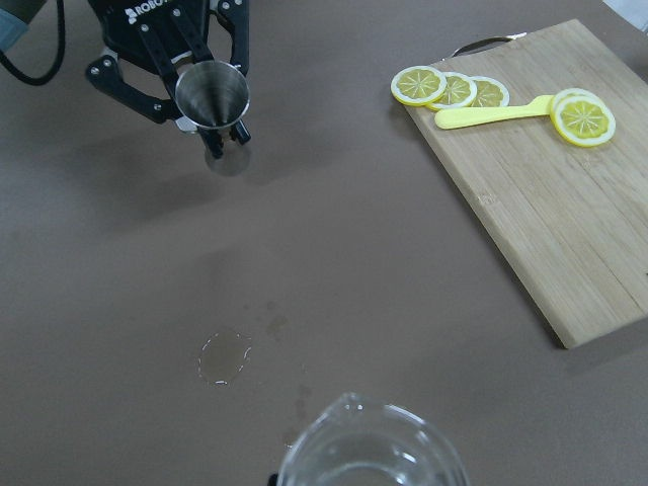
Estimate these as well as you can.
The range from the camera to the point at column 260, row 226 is 44.8 cm.
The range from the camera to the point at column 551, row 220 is 41.3 cm.
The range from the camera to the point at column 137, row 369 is 38.3 cm.
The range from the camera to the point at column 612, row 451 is 33.3 cm.
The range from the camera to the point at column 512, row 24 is 58.0 cm.
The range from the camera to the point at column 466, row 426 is 34.7 cm.
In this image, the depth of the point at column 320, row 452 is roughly 34.1 cm.
